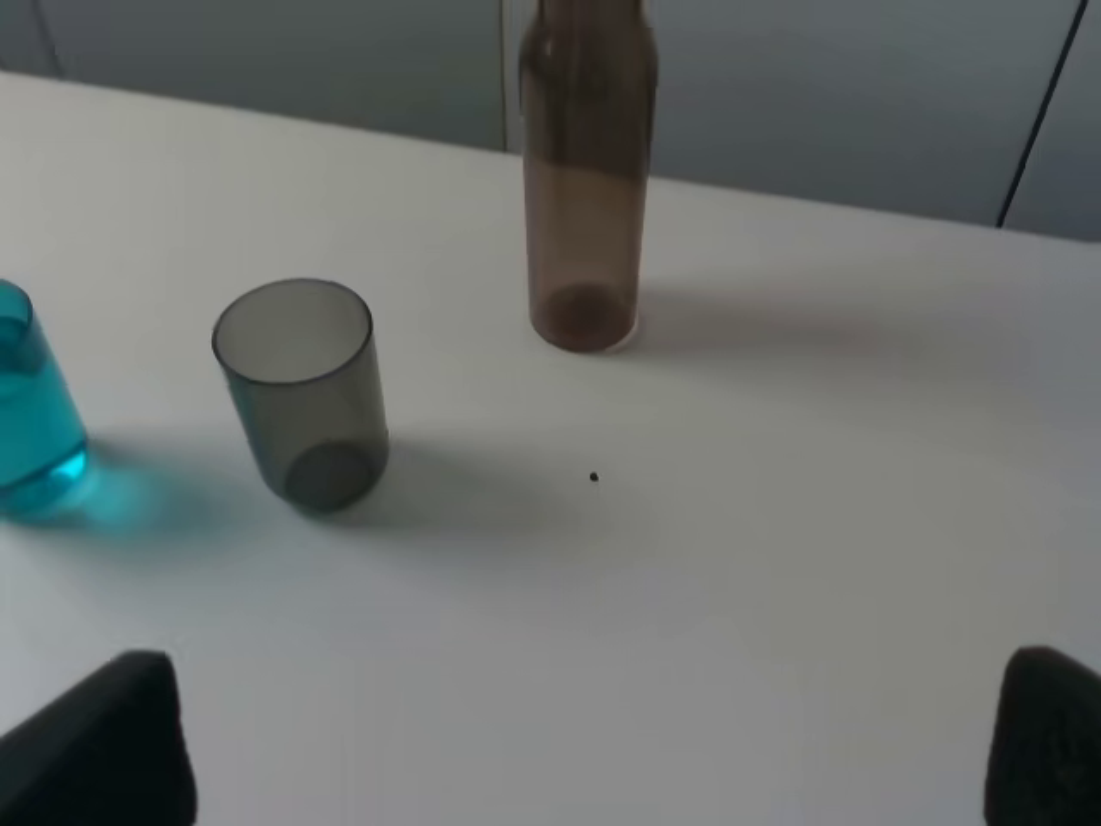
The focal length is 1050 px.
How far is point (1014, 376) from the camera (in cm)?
51.9
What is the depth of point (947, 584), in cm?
43.0
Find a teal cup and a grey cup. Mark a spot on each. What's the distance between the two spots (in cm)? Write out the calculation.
Teal cup: pixel (30, 415), depth ~ 42.3 cm
Grey cup: pixel (305, 393), depth ~ 39.6 cm
Gap across the image ~ 11.6 cm
Depth gap = 42.3 - 39.6 = 2.7 cm
Straight-line distance = sqrt(gap across the image**2 + depth gap**2) = sqrt(11.6**2 + 2.7**2) = 11.9 cm
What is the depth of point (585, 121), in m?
0.43
